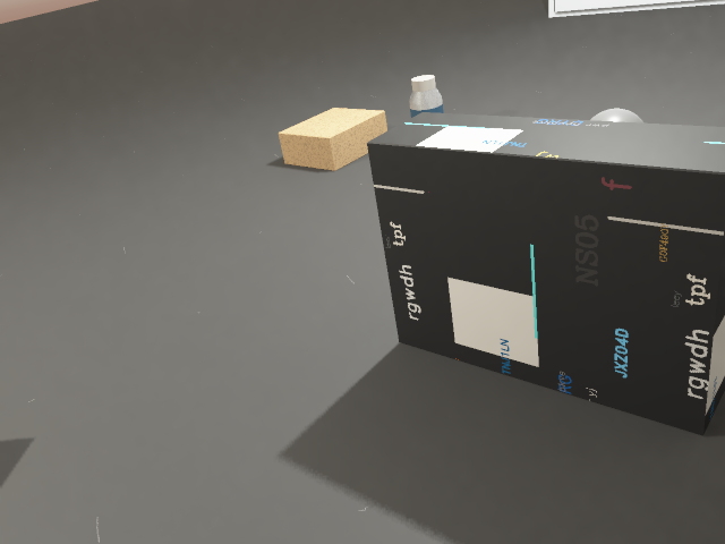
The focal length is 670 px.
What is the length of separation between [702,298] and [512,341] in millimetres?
124

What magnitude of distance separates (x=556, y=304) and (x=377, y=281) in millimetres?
221

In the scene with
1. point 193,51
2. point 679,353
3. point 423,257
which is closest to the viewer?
point 679,353

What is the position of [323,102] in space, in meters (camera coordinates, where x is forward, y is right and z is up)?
(1.201, -0.070, 0.301)

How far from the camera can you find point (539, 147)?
0.372 metres

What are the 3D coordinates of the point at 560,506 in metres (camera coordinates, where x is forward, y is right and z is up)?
(0.351, 0.103, -0.122)

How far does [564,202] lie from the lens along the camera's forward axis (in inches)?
14.29

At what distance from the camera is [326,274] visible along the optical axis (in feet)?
2.035

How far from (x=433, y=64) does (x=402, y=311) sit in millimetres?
962

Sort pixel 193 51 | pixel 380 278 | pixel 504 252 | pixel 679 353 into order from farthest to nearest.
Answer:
1. pixel 193 51
2. pixel 380 278
3. pixel 504 252
4. pixel 679 353

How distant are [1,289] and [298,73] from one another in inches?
36.19

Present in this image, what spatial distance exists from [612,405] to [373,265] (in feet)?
0.888

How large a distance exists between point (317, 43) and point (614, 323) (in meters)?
1.557

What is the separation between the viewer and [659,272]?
13.68 inches

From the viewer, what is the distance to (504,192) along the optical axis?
1.260ft

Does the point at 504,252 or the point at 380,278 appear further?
the point at 380,278

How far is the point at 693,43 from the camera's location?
114.8 cm

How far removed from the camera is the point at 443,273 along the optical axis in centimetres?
44.4

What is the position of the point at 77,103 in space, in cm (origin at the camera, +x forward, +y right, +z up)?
(157.3, -66.4, 39.2)

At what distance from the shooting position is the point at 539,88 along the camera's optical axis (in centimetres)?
105.4

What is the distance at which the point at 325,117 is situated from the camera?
93.6 cm

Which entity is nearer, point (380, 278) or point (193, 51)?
point (380, 278)

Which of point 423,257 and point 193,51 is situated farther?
point 193,51
